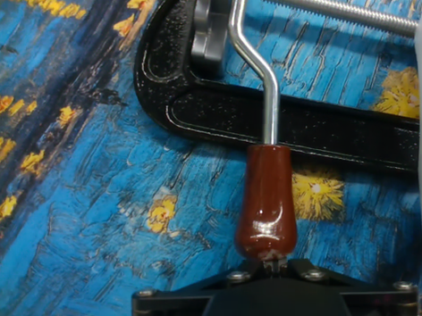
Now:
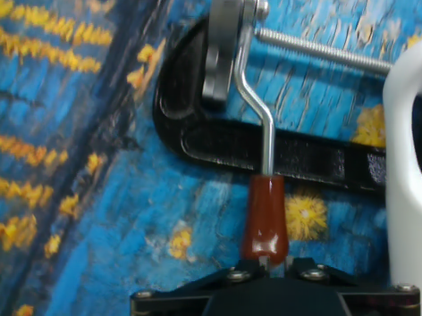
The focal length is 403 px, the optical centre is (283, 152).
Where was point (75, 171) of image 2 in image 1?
[44, 124]
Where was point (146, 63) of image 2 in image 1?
[136, 11]
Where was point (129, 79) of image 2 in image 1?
[116, 28]
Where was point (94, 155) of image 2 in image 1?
[67, 107]
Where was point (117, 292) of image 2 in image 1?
[79, 268]
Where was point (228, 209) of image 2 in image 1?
[222, 177]
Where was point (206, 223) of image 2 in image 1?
[195, 192]
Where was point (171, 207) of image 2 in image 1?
[153, 171]
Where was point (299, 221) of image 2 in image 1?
[309, 197]
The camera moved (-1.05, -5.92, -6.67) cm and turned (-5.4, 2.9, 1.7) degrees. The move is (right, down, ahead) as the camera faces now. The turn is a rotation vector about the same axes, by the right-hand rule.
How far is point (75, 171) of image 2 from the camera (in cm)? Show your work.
Match in image 1: (44, 124)
Lens distortion: small
With the camera's turn undone = (44, 124) rotated by (5.4, -2.9, -1.7) degrees = (11, 92)
Disparity in y = 92 - 171 = -79 px
Pixels from centre = 92 - 152 = -60 px
Depth = (focal length * move down - pixels from centre * move ahead) / disparity = (403 * (-5.92) - (-60) * (-6.67)) / (-79) = (-2385.76 - 400.2) / (-79) = -2785.96 / (-79) = 35.3 cm
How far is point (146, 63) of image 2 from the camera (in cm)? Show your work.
Match in image 1: (136, 11)
Lens distortion: small
With the camera's turn undone = (136, 11) rotated by (5.4, -2.9, -1.7) degrees = (101, -32)
Disparity in y = -32 - 63 = -95 px
Pixels from centre = -32 - 152 = -184 px
Depth = (focal length * move down - pixels from centre * move ahead) / disparity = (403 * (-5.92) - (-184) * (-6.67)) / (-95) = (-2385.76 - 1227.28) / (-95) = -3613.04 / (-95) = 38.0 cm
